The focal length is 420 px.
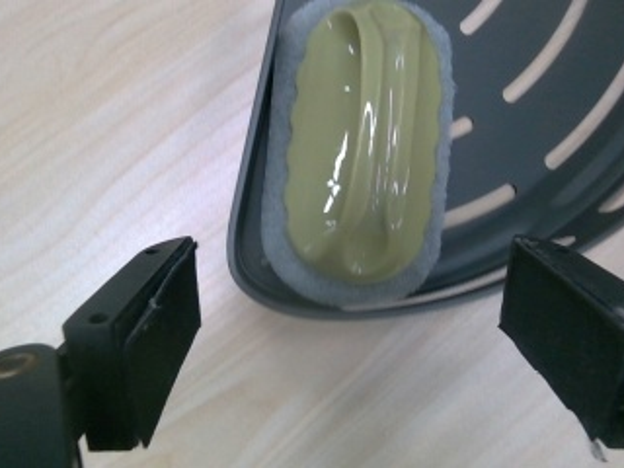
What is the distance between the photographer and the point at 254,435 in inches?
7.83

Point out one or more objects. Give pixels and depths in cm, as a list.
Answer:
- rack (580, 88): 21.8 cm
- scrubber (365, 147): 15.3 cm

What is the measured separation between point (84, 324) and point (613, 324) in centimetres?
8.1

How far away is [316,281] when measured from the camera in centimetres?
17.7

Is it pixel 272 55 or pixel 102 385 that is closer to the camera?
pixel 102 385

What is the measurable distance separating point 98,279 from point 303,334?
98 mm

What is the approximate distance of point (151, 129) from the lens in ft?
0.642

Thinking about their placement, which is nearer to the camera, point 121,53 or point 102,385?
point 102,385

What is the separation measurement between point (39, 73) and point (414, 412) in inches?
9.36

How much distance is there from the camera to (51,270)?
19.0 cm

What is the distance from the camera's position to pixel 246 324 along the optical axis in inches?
7.84

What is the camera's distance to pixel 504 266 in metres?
0.208

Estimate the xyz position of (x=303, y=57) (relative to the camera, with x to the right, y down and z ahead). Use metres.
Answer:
(-0.004, -0.071, 0.169)

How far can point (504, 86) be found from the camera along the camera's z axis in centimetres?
21.4

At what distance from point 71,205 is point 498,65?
0.218m

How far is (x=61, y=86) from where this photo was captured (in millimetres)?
191

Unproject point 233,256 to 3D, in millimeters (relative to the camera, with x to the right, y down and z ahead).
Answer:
(-34, 10, 184)

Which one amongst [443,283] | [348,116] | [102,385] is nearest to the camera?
[102,385]
